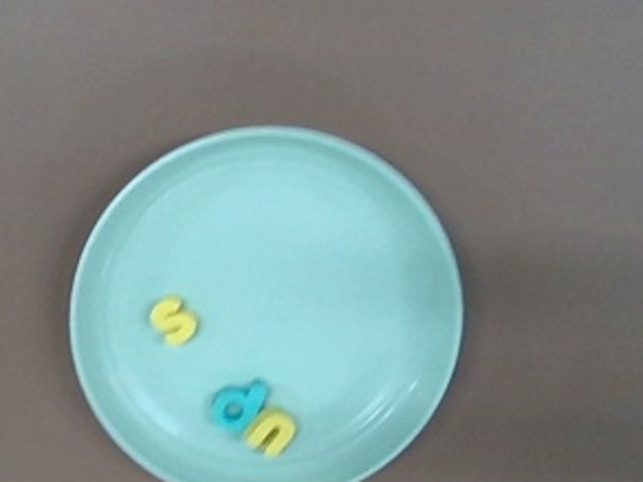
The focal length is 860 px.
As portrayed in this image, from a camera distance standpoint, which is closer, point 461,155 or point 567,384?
point 461,155

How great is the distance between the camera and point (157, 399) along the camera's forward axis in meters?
0.45

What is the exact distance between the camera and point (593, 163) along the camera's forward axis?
45.5 cm

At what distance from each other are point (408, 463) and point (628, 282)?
0.15 meters

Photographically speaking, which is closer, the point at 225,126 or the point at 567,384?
the point at 225,126

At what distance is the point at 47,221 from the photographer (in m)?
0.43

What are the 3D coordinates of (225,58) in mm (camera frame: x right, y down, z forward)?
(-48, -88, 427)

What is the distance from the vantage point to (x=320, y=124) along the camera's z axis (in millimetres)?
438

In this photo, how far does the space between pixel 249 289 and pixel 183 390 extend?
0.07 meters

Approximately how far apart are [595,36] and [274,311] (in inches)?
8.19

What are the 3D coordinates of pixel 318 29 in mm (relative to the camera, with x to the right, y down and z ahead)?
(-3, -101, 430)

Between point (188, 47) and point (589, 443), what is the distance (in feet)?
1.00

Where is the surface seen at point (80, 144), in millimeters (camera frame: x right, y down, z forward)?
(-122, -49, 428)

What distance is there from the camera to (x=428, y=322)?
0.45 m

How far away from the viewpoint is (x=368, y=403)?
46.0 cm

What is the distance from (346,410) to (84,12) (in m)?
0.24

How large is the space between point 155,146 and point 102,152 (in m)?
0.03

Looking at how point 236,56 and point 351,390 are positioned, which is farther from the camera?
point 351,390

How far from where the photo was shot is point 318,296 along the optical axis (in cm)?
45.0

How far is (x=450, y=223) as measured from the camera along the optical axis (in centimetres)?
45.4

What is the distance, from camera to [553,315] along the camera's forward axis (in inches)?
18.45
